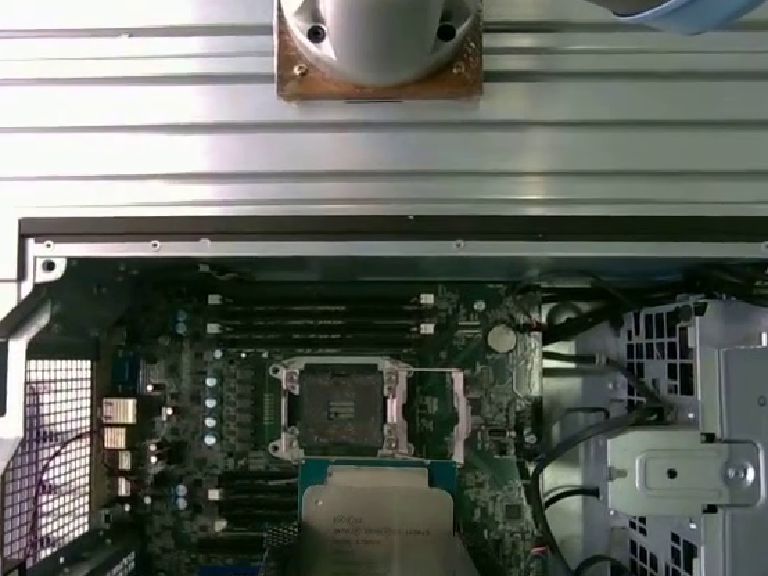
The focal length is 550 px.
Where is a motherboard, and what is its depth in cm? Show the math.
Location: (243, 378)
Opposite edges: (104, 440), (535, 440)
Size in the image = 535 - 104 = 431 px
Actual size: about 29.6 cm
Distance from the camera = focal length * actual size / size in the image = 550 * 29.6 / 431 = 37.8 cm
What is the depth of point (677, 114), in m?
0.422
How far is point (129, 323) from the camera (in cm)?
39.4
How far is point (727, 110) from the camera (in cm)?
42.1
